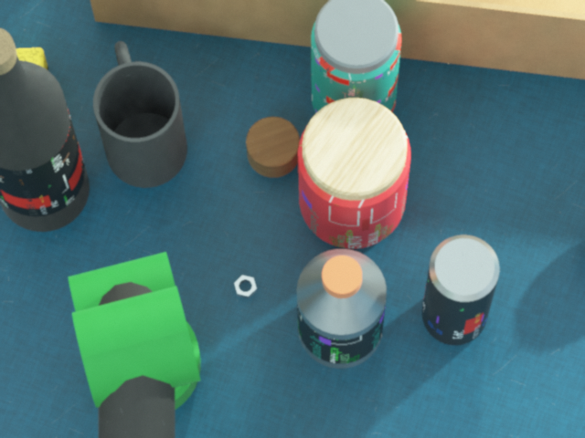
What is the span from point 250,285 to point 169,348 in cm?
31.6

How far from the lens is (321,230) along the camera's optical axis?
1.766m

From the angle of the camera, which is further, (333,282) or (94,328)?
(333,282)

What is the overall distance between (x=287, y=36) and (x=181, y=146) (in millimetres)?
139

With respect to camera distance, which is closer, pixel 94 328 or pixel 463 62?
pixel 94 328

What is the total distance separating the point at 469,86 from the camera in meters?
1.836

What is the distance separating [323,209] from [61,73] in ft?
0.920

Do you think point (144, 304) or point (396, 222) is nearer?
point (144, 304)

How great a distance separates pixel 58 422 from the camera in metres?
1.748

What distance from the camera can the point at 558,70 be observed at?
5.993 ft

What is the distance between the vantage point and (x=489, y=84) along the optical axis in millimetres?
1836

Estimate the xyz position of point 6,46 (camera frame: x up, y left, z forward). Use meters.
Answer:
(0.121, 0.200, 1.526)

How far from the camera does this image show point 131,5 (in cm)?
181.7

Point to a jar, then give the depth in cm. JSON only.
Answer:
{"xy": [353, 172], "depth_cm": 167.4}

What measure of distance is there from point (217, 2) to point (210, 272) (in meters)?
0.222

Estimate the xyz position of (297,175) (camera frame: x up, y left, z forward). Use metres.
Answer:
(0.036, -0.004, 1.812)

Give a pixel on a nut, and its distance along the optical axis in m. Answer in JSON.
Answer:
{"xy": [244, 280], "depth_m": 1.778}

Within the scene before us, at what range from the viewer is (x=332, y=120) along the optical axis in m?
1.687

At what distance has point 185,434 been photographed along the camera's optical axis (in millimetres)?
1743
